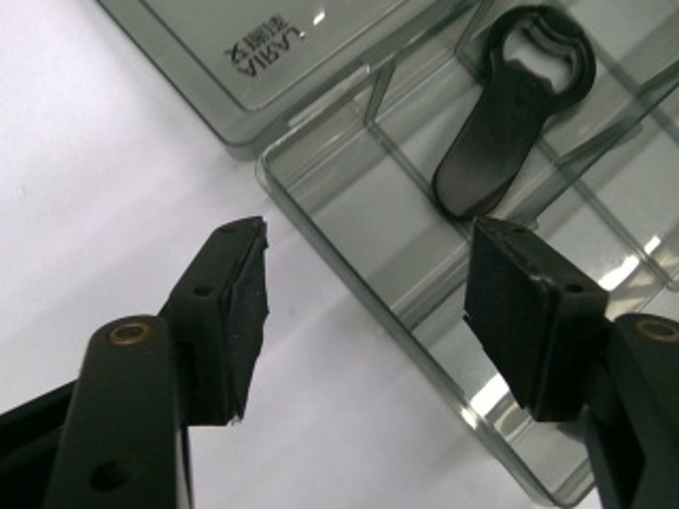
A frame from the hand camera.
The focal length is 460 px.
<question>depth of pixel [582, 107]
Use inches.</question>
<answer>7.3 in</answer>
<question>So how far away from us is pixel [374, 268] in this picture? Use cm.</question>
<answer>16.7 cm</answer>
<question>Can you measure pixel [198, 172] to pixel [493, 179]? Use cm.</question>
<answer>10.7 cm</answer>
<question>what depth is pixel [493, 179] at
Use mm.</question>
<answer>164 mm</answer>
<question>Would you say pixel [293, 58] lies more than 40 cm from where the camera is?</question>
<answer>no</answer>
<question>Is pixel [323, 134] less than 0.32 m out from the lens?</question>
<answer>yes</answer>
